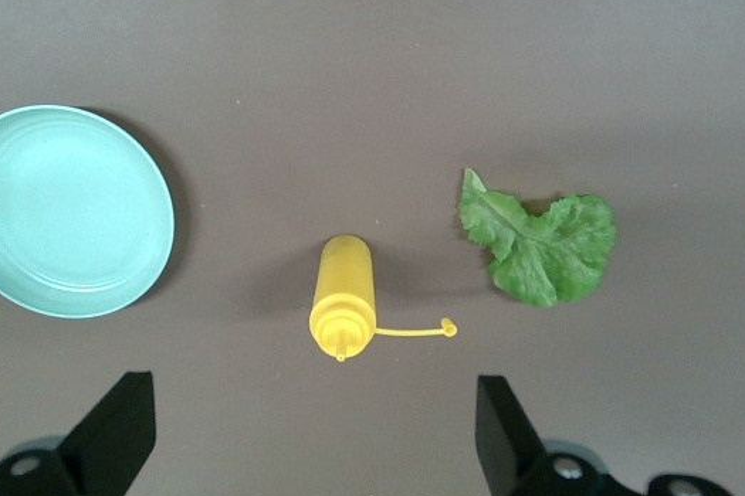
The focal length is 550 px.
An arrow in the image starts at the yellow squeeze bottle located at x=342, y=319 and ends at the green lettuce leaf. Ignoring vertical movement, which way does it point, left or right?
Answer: Right.
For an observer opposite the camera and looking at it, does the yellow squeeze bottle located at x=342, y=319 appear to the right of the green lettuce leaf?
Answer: Yes.
